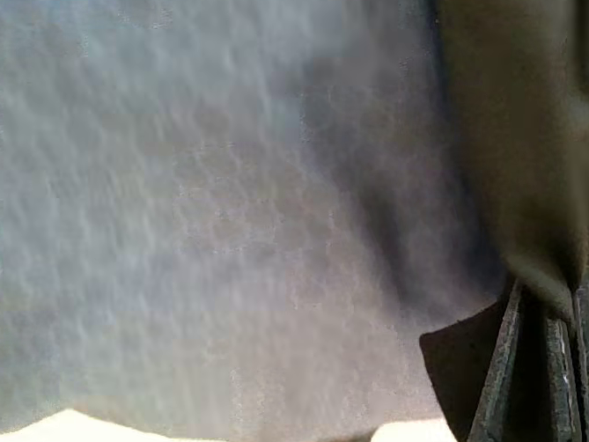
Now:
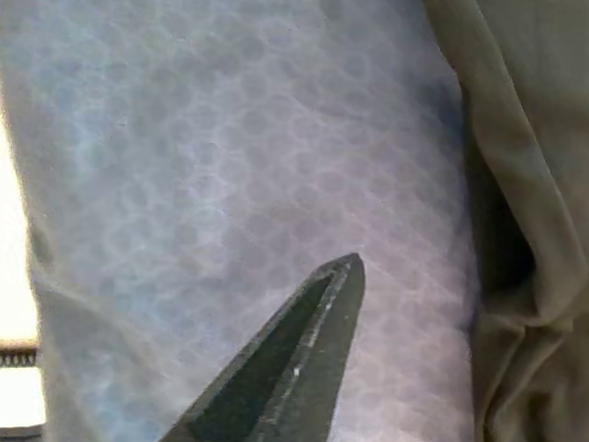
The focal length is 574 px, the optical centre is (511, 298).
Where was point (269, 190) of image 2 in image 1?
out of view
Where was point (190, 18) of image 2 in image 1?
out of view
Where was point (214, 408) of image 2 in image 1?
on the gripper
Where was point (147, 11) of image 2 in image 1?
out of view
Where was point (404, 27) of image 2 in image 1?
out of view
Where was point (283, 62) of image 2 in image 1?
out of view
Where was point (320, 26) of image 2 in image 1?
out of view
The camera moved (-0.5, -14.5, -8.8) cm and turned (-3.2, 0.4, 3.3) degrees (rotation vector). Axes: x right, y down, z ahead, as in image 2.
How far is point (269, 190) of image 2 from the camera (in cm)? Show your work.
In image 1: out of view, so can't triangulate
Depth by eye ≈ 15.6 cm
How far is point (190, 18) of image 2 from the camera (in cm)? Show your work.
In image 1: out of view, so can't triangulate
Depth by eye ≈ 14.2 cm
